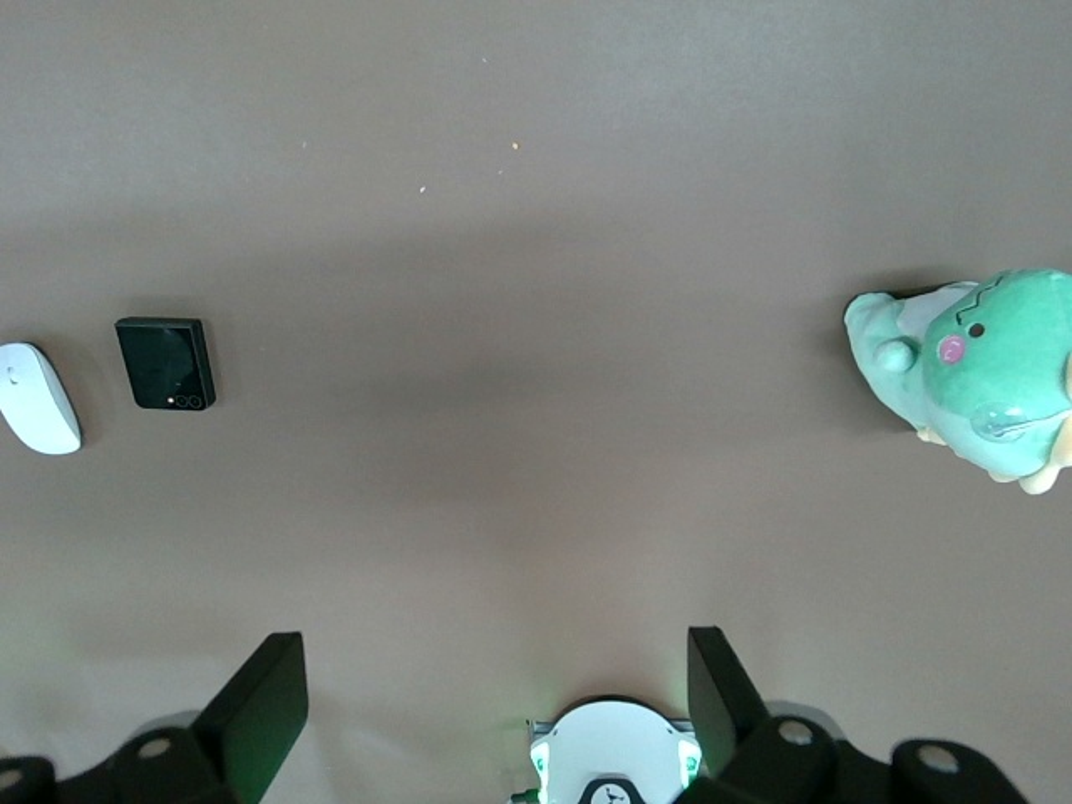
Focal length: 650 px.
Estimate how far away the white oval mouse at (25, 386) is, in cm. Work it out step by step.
Physical size ≈ 11.2 cm
Endpoints: (6, 345), (57, 455)
Size in pixels = √((57 - 6)² + (455 - 345)²) = 121 px
Distance from the camera = focal length · physical size / size in pixels = 650 · 11.2 / 121 = 60.2 cm
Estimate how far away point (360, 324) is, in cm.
56.2
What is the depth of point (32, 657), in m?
0.76
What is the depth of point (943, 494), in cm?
57.2
